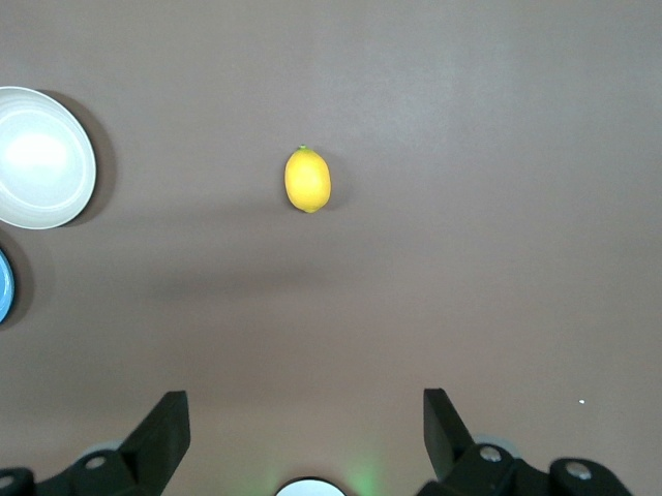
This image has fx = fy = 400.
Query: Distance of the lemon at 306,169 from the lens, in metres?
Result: Roughly 0.528 m.
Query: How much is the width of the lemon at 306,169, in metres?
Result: Roughly 0.061 m.
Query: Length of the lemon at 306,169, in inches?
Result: That's around 3.4 in.
